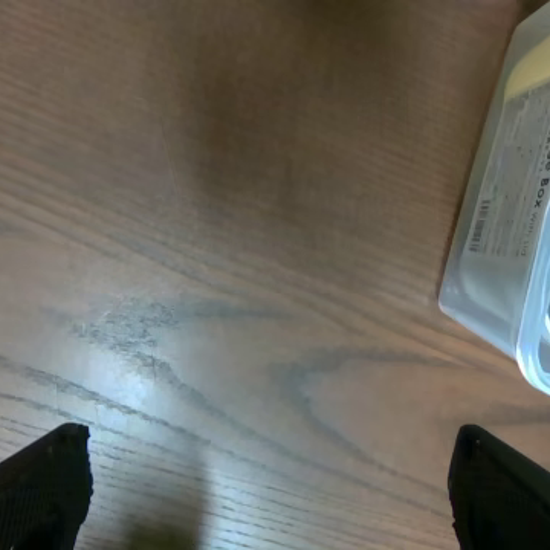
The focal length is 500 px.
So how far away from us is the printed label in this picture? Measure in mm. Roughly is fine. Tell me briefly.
Looks like 207 millimetres.
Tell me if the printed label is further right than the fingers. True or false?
True.
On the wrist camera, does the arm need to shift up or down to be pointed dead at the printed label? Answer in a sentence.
It has to go up to point at the printed label.
